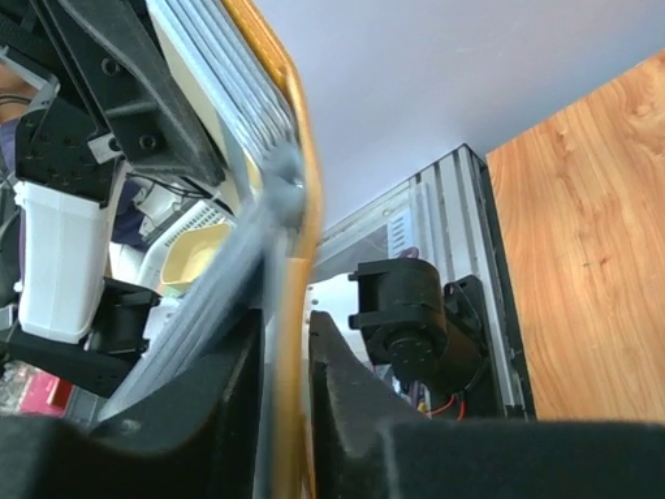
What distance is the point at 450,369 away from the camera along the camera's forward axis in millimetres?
486

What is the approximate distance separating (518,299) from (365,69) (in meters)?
0.312

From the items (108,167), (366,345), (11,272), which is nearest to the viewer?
(108,167)

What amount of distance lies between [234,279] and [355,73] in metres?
0.587

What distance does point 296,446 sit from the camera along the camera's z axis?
0.106 meters

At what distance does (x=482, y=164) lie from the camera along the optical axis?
2.380ft

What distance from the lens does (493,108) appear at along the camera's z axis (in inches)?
26.89

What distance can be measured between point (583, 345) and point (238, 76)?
0.435 meters

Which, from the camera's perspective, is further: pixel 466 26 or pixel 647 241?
pixel 466 26

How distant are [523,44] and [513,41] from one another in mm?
13

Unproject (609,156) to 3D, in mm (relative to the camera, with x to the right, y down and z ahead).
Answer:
(270, -90, 553)

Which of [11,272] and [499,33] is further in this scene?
[499,33]

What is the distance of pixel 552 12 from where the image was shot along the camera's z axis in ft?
1.944

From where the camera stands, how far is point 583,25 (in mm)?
600

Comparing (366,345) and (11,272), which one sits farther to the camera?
(11,272)

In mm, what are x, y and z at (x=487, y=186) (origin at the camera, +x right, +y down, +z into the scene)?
(186, -75, 681)

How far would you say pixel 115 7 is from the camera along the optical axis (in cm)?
17.1

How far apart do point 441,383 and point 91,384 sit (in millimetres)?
305

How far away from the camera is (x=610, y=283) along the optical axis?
48.1 cm

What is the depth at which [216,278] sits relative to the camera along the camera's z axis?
111 mm

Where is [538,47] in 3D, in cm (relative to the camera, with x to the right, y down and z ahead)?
(22.5, -22.2, 62.1)

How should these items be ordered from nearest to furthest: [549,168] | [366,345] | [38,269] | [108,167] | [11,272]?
[108,167], [38,269], [366,345], [11,272], [549,168]

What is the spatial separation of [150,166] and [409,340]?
0.285 metres
